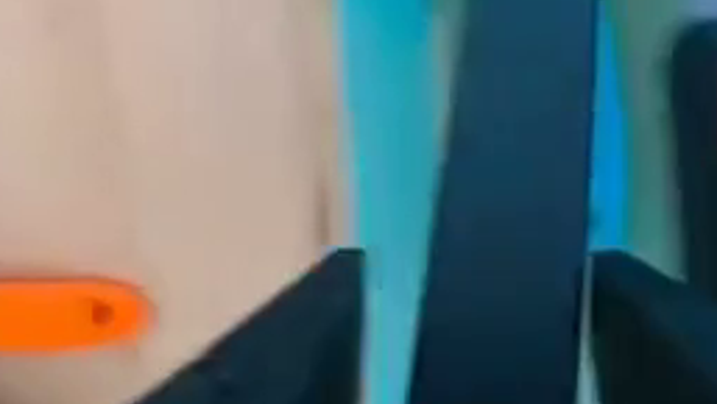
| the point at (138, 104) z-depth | 223 millimetres |
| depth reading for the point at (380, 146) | 210 millimetres |
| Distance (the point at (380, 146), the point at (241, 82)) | 37 millimetres |
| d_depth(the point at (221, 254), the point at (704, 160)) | 92 millimetres |
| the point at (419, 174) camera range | 210 millimetres |
